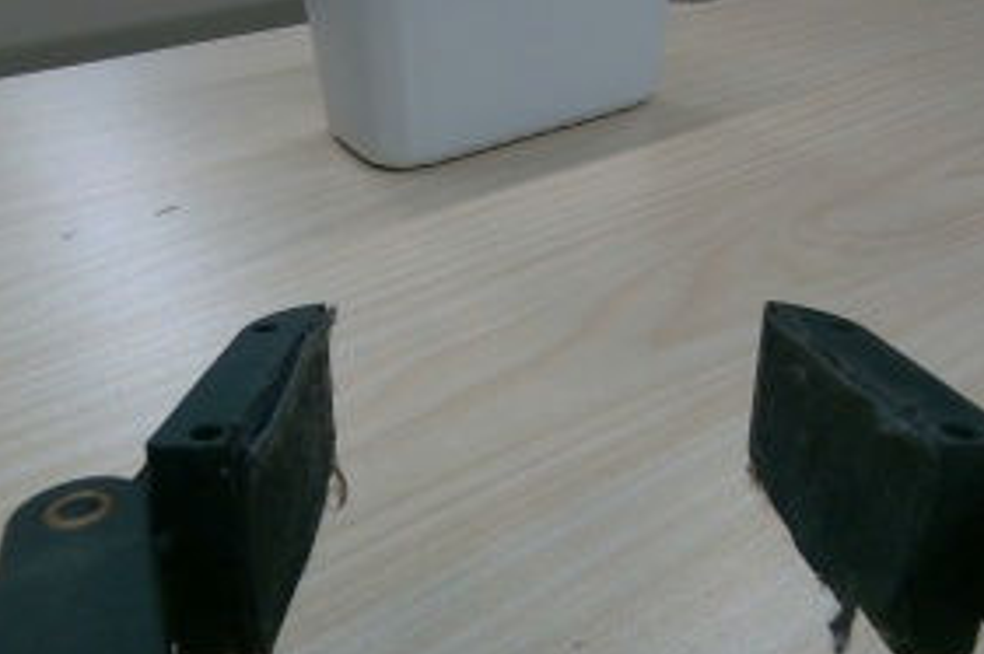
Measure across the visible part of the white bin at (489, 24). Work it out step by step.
Real span ~ 14.2 cm
Opposite edges: (313, 24), (663, 24)
Span in pixels = 663 - 313 = 350 px
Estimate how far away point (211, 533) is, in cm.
7.0
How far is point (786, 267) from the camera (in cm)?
23.2
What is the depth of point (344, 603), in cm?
14.3
